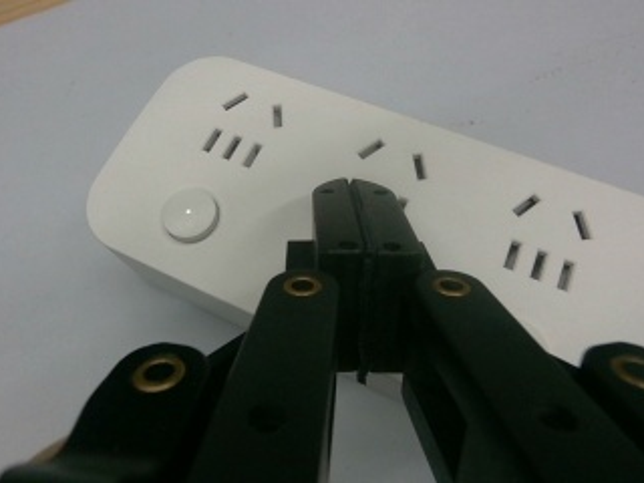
the round button at (x=192, y=214) distance from lens: 117 millimeters
which nearer the power strip at (x=504, y=170) vs the point at (x=397, y=272): the point at (x=397, y=272)
real distance the round button at (x=192, y=214) to the point at (x=361, y=202): 47 millimeters
depth at the point at (x=433, y=222): 114 millimeters
Euclidean the power strip at (x=504, y=170)–the point at (x=25, y=371): 155 millimeters
viewer distance to the point at (x=25, y=371): 134 millimeters
nearest to cam (the point at (x=361, y=202)|the point at (x=343, y=417)): the point at (x=361, y=202)
how much farther the point at (x=349, y=117) is than the point at (x=182, y=389): 70 millimeters
